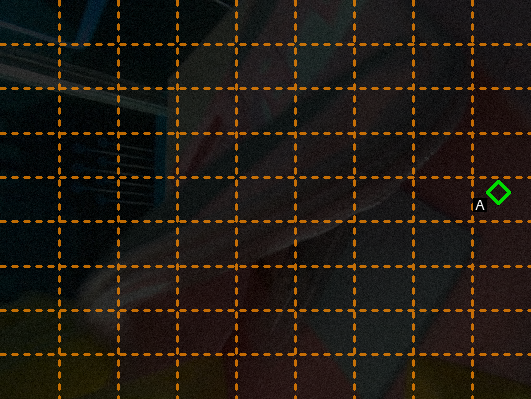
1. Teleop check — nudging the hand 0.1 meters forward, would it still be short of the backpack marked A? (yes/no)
no
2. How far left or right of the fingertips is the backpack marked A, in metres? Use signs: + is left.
-0.063
